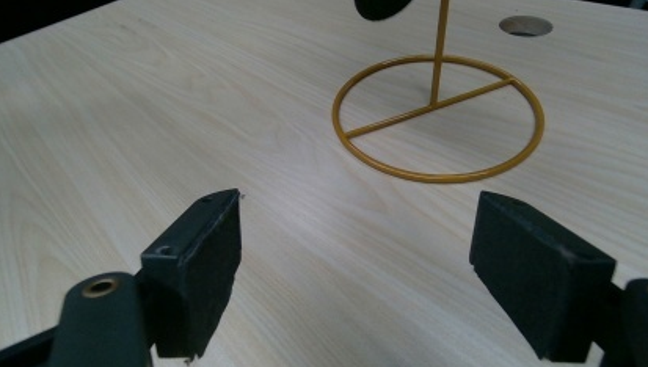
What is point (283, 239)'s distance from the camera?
0.21 m

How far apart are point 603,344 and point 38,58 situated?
0.59 meters

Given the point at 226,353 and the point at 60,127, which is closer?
the point at 226,353

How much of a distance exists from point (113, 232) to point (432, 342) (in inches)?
8.14

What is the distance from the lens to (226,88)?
0.33 m

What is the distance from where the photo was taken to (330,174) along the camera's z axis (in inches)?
9.43

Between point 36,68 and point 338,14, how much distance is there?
376mm

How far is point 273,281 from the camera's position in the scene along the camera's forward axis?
19.0 centimetres

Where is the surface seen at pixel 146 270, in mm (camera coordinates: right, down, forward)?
(-34, 17, 65)

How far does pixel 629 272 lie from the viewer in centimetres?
17.2

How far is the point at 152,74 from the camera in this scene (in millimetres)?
369

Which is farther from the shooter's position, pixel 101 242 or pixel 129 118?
pixel 129 118

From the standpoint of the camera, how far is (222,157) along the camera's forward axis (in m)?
0.26

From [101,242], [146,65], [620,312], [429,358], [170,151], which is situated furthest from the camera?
[146,65]

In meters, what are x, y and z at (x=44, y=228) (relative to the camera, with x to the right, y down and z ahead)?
(-0.195, 0.031, 0.235)

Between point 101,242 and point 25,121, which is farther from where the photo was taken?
point 25,121

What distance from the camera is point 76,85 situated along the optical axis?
0.37 metres

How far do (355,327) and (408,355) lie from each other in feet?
0.09

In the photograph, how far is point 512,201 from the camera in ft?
0.29

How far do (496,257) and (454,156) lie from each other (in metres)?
0.16

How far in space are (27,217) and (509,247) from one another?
30.6 centimetres

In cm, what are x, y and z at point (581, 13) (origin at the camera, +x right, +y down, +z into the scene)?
(26.8, -17.7, 35.4)

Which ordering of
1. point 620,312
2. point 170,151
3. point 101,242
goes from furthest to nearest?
point 170,151, point 101,242, point 620,312
